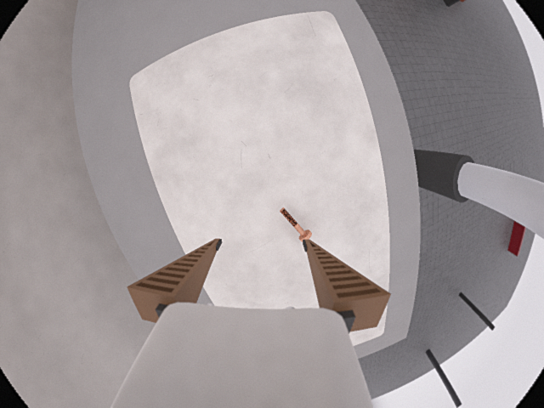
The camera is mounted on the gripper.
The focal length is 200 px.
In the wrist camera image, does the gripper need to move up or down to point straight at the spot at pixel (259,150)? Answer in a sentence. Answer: Move the hand up.
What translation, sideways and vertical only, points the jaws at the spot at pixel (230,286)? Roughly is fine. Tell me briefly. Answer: Approximately 6cm to the left and 14cm down.
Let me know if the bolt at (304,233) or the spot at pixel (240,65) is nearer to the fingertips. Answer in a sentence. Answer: The bolt at (304,233) is the closer one.
